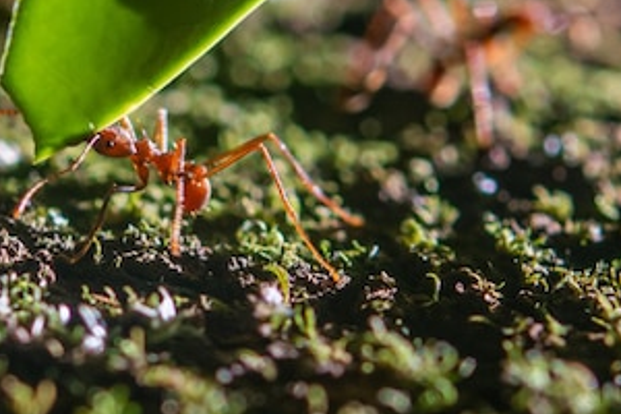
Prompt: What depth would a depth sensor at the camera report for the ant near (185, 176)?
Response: The estimated depth of the ant near (185, 176) from the camera is 3.0 in.

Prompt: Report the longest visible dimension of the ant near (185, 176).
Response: The maximum extent of the ant near (185, 176) is roughly 0.6 in.

